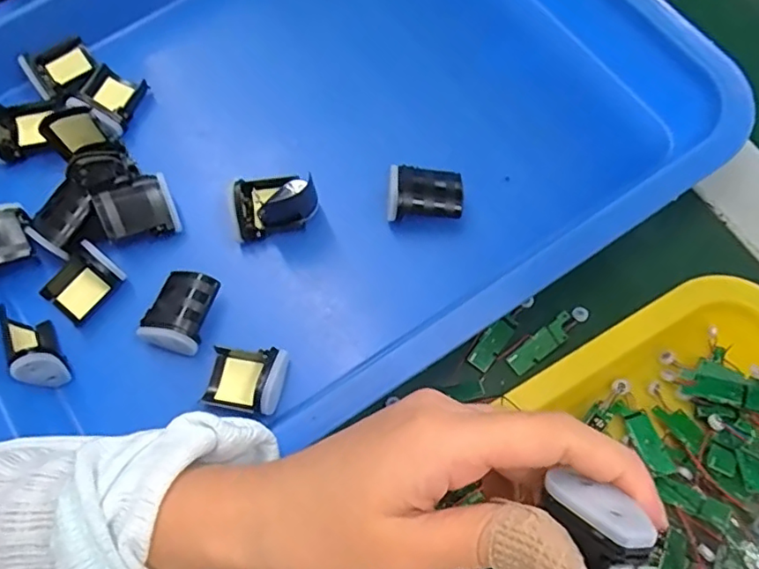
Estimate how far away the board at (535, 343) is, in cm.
31.6
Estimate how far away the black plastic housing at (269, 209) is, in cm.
33.2
